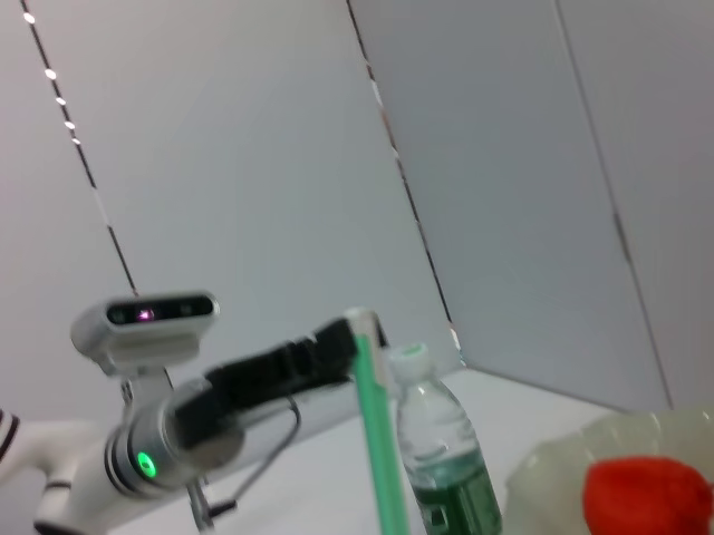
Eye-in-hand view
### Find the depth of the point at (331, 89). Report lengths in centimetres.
about 94.0cm

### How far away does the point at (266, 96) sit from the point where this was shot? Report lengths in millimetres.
about 909mm

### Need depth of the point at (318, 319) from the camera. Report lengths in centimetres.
about 94.6cm

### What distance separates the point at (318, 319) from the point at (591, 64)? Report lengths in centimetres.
about 51.0cm

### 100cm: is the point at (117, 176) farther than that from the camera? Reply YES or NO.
NO

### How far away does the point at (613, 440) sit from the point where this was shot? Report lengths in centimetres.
about 56.3cm

